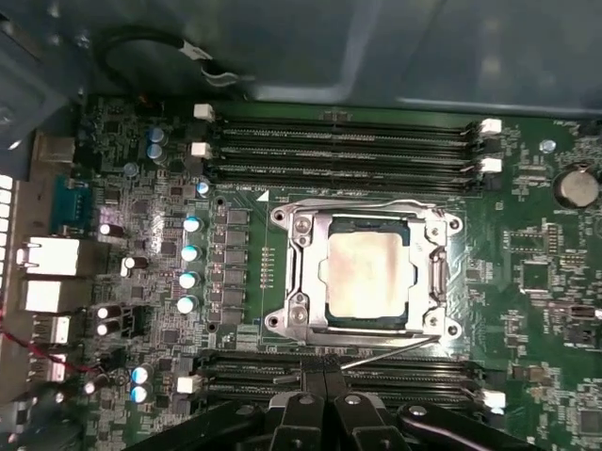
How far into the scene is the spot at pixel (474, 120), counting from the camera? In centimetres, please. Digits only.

20

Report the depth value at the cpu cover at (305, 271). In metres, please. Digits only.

0.19

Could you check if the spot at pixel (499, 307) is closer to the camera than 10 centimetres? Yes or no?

No

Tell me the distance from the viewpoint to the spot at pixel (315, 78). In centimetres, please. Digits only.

19

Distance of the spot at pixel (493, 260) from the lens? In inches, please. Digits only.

8

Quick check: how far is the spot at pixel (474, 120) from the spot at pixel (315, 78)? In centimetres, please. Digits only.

9

